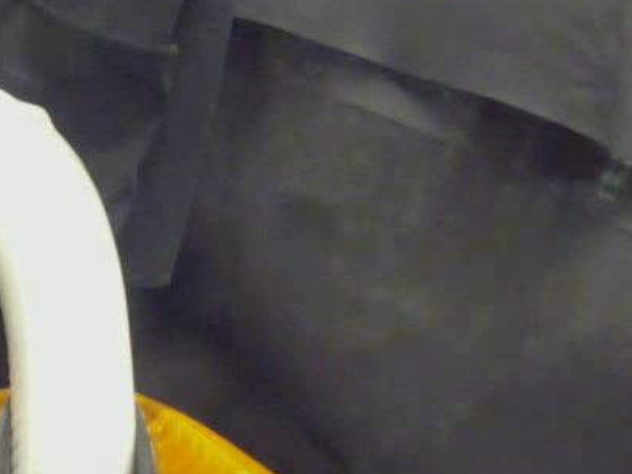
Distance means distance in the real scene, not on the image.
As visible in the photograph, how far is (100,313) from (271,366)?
420 millimetres

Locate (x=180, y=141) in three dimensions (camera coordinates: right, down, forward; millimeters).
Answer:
(-83, -69, 310)

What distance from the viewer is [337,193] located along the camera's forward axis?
0.459 metres

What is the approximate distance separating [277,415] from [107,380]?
0.454 metres

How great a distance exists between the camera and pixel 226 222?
19.80 inches

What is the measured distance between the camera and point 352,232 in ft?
1.507

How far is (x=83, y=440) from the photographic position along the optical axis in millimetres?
95

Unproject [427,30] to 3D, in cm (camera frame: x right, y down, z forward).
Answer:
(11.4, -19.3, 41.0)

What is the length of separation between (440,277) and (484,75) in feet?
0.631

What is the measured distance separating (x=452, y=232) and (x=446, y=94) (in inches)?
5.04

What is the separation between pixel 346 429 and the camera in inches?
19.11

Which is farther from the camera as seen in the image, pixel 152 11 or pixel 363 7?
pixel 363 7

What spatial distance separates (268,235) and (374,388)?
0.643 feet

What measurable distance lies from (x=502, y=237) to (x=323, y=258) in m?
0.167

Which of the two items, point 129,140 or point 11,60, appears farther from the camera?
point 129,140

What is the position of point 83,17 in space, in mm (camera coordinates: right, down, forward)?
(-94, -113, 191)

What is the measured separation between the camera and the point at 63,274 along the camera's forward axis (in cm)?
11.1

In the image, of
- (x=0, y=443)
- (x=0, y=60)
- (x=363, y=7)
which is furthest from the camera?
(x=363, y=7)

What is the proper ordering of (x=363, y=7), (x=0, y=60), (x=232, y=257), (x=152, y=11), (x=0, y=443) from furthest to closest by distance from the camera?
(x=232, y=257), (x=363, y=7), (x=152, y=11), (x=0, y=60), (x=0, y=443)

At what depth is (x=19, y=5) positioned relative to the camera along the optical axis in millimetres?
163

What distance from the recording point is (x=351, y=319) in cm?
47.0

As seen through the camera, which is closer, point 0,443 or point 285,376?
point 0,443

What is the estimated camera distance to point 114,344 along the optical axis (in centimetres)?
11.4
